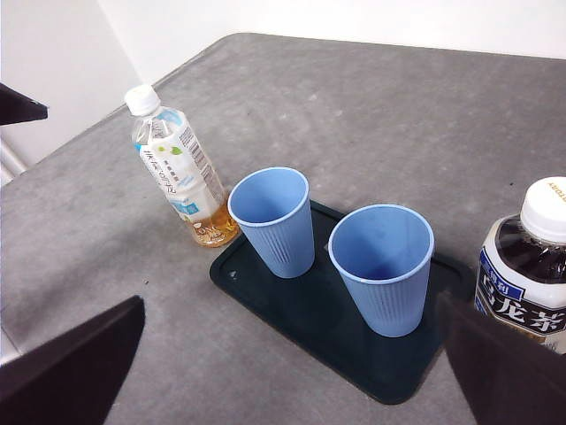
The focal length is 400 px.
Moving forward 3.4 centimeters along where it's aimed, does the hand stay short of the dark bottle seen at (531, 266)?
yes

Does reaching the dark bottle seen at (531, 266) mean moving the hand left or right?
Looks like right.

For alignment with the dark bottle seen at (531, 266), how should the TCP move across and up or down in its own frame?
The gripper should go 12.2 centimeters to the right and 2.9 centimeters down.

